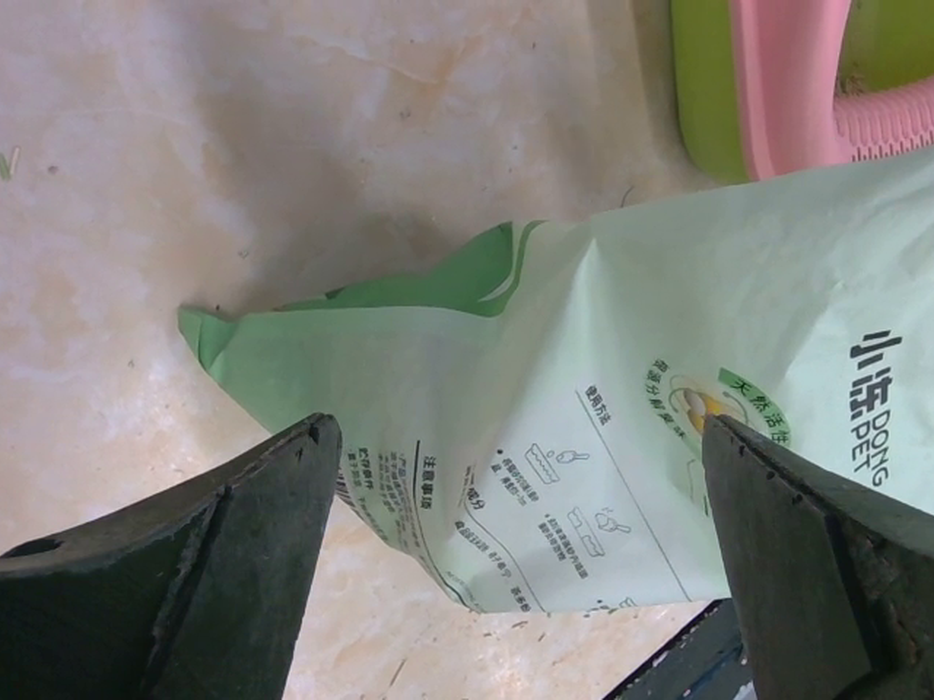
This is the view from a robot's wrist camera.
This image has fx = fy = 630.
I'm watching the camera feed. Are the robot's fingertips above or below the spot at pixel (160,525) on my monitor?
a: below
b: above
b
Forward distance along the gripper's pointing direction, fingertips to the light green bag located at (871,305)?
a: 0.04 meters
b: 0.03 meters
b
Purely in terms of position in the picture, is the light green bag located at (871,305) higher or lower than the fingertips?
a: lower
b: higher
b
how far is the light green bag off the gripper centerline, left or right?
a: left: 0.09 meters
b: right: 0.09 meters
b
